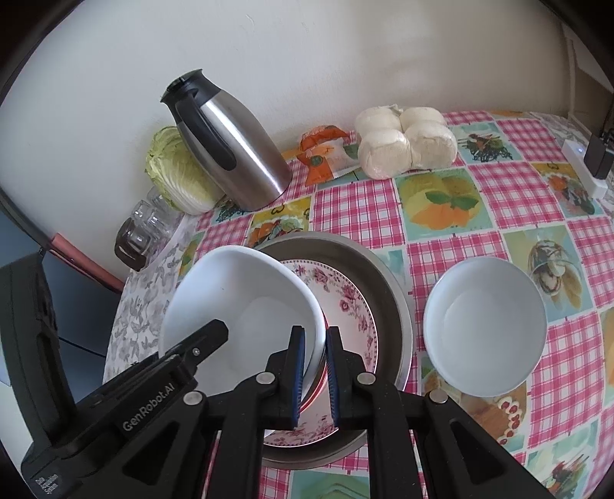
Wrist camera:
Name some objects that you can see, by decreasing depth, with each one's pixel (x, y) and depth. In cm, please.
green cabbage: [179, 177]; 37.4 cm
orange plastic packet: [329, 152]; 33.8 cm
stainless steel thermos: [227, 141]; 29.8 cm
pink floral plate: [343, 306]; 21.7 cm
metal basin: [386, 299]; 18.4 cm
white round bowl: [485, 321]; 16.5 cm
white round bowl: [259, 300]; 16.2 cm

